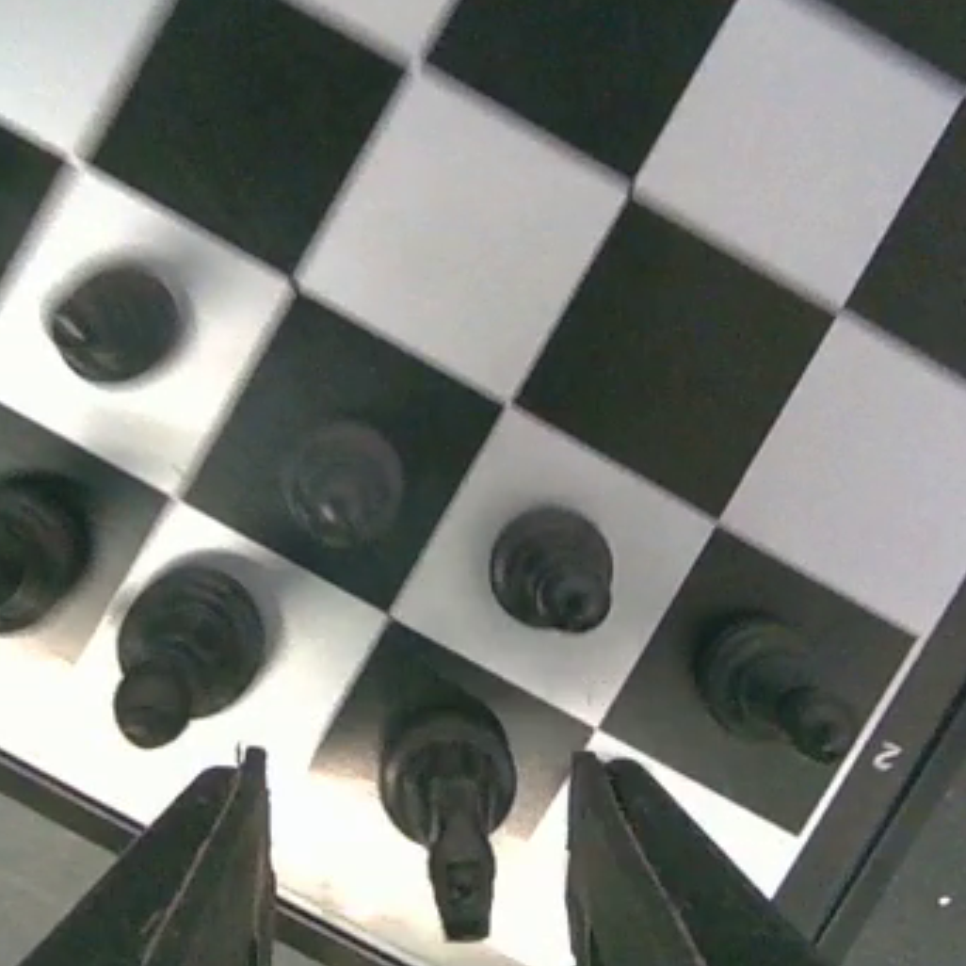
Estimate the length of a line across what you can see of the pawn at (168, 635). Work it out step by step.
Real span ~ 1.9 cm
Opposite edges: (141, 591), (216, 714)
Span in pixels = sqrt((216 - 141)**2 + (714 - 591)**2) = 144 px
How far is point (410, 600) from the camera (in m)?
0.14
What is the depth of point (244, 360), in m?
0.14
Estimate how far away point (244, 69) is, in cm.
13.9
